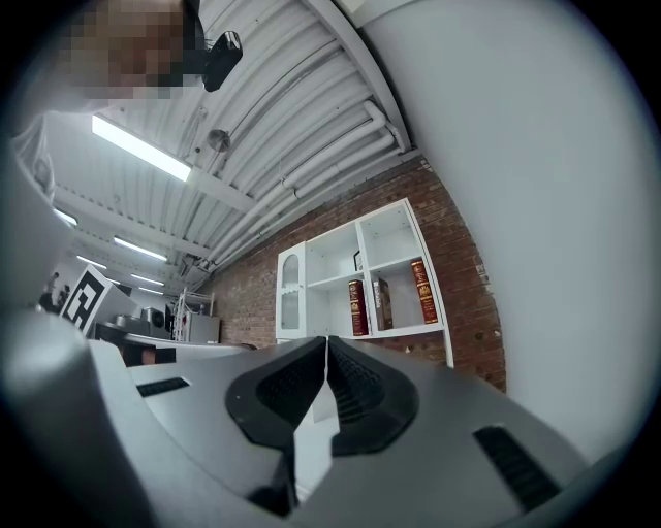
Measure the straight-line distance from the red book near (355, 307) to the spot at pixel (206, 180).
6.7 feet
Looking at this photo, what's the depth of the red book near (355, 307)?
2.4 feet
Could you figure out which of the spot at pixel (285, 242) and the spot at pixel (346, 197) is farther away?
the spot at pixel (285, 242)
